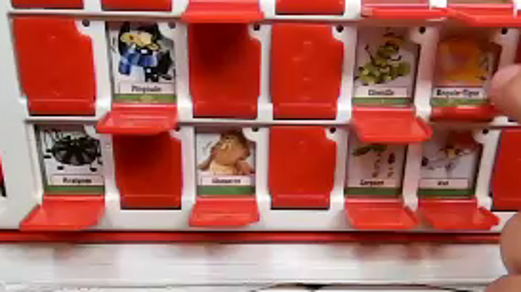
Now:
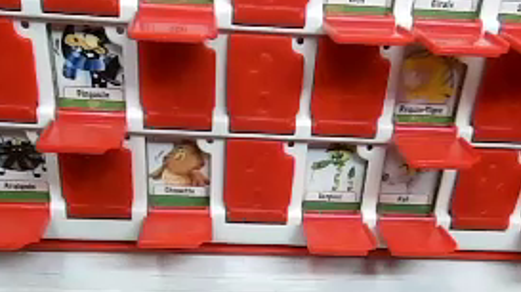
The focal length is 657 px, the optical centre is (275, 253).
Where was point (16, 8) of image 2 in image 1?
[78, 7]
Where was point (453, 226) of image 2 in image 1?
[495, 207]
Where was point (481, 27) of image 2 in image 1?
[513, 7]
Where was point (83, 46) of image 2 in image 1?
[137, 43]
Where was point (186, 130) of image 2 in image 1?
[232, 119]
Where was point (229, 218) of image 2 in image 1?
[274, 205]
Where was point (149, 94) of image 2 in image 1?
[198, 85]
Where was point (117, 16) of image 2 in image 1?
[170, 10]
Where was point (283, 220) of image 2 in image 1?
[326, 205]
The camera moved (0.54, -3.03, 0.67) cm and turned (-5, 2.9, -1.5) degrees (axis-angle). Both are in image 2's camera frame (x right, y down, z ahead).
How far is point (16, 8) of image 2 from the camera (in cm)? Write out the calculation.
Same point in image 1: (78, 7)
Lens distortion: small
Without the rotation = (78, 7) rotated by (5, -2.9, 1.5) degrees = (40, -72)
Shift in y = -72 - 8 = -80 px
Pixels from centre = -72 - 253 = -325 px
Depth = (focal length · move down - pixels from centre · move ahead) / shift = (657 · (-3.03) - (-325) · 0.67) / (-80) = (-1990.71 - (-217.75)) / (-80) = -1772.96 / (-80) = 22.2 cm
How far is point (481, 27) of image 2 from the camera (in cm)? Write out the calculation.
Same point in image 1: (513, 7)
Lens distortion: small
Without the rotation = (513, 7) rotated by (5, -2.9, 1.5) degrees = (491, -50)
Shift in y = -50 - 27 = -77 px
Pixels from centre = -50 - 253 = -303 px
Depth = (focal length · move down - pixels from centre · move ahead) / shift = (657 · (-3.03) - (-303) · 0.67) / (-77) = (-1990.71 - (-203.01)) / (-77) = -1787.7 / (-77) = 23.2 cm
